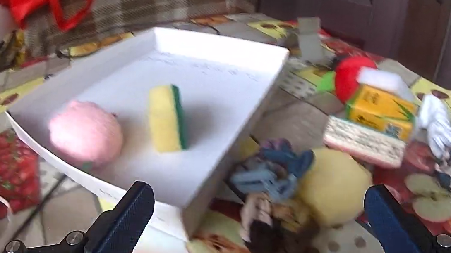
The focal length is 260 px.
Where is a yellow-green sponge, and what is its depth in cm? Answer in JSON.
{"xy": [166, 119], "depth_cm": 20.0}
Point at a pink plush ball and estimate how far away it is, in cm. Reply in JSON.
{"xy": [86, 133], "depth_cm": 17.0}
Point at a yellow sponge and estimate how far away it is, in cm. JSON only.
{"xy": [334, 192], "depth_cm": 17.0}
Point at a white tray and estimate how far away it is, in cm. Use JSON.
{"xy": [220, 62], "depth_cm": 39.1}
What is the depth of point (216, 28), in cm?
57.9
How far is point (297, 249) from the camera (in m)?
0.146
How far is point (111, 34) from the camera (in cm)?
59.3
